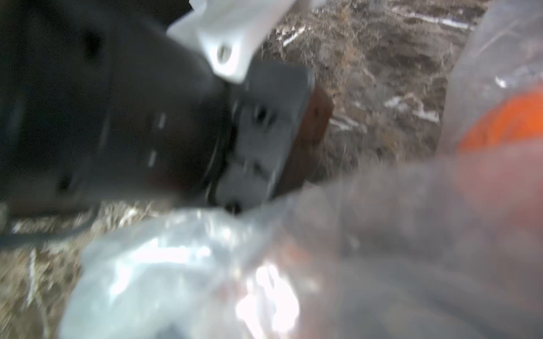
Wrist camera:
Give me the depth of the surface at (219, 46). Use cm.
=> Approx. 7.0 centimetres.
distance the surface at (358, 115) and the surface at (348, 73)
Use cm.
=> Approx. 5.5 centimetres.
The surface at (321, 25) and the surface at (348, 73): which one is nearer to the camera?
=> The surface at (348, 73).
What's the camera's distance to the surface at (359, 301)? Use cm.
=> Approx. 11.6 centimetres.
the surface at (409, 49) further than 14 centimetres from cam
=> Yes.
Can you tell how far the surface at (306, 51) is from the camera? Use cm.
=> Approx. 22.8 centimetres.
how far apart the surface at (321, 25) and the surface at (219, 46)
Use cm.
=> Approx. 23.6 centimetres.
